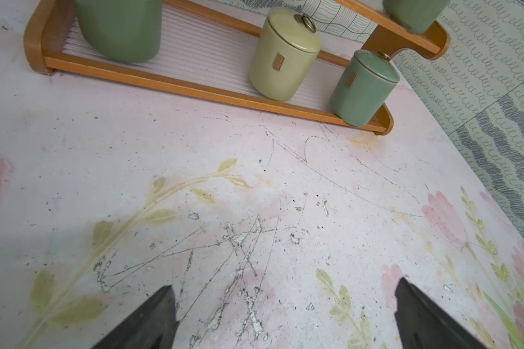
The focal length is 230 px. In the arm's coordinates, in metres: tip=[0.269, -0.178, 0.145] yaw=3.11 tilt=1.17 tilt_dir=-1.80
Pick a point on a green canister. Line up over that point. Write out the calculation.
Green canister: at (370, 78)
Going straight down, the gripper lands at: (220, 329)
Gap right in the image ≈ 0.140 m
Gap up in the image ≈ 0.279 m
Image right, in the arm's axes = (cos(yaw), sin(yaw)) = (cos(3.11), sin(3.11)) = (-1.000, 0.032)
Image up, in the arm's axes = (-sin(yaw), cos(yaw)) = (-0.032, -1.000)
Move = gap right × image right + gap up × image up = 0.140 × (-1.000, 0.032) + 0.279 × (-0.032, -1.000) = (-0.149, -0.275) m
New position = tip + move = (0.269, -0.178) + (-0.149, -0.275) = (0.120, -0.453) m
Distance to move = √((-0.149)² + (-0.275)²) = 0.313 m
Lined up before moving (within 0.02 m)? 0.313 ≥ 0.02, so no
